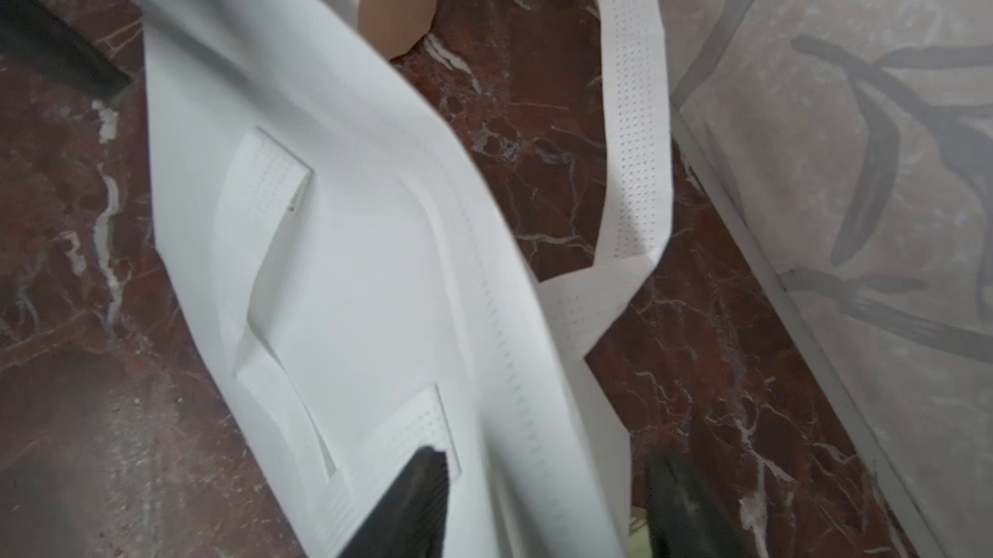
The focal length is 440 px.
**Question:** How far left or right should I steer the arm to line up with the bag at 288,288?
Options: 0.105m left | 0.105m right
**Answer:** 0.105m left

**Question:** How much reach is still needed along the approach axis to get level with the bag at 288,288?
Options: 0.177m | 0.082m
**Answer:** 0.082m

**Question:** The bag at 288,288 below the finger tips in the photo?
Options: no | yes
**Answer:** no

